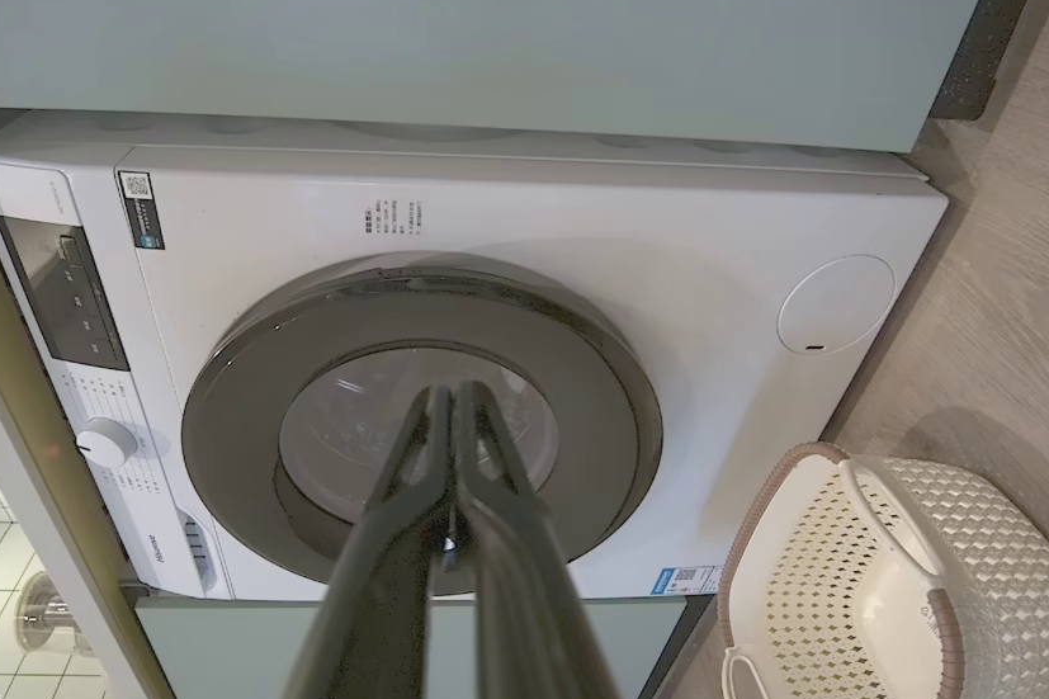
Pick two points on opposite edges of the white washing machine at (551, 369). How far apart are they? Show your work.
Physical size ≈ 84.0 cm
Edges: (40, 352), (850, 380)
Size in pixels = √((850 − 40)² + (380 − 352)²) = 810 px
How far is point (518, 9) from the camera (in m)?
0.44
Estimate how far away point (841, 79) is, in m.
0.47
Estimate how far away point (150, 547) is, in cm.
76.1
